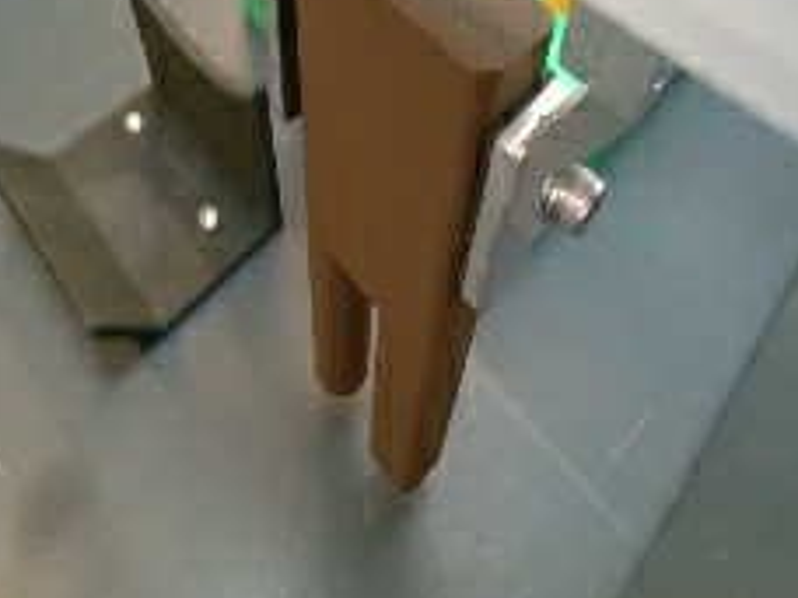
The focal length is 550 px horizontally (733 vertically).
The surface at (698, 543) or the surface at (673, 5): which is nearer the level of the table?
The surface at (698, 543)
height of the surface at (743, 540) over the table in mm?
31 millimetres
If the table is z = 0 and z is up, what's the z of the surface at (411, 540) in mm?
0 millimetres
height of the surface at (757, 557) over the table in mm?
35 millimetres
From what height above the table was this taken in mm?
238 millimetres
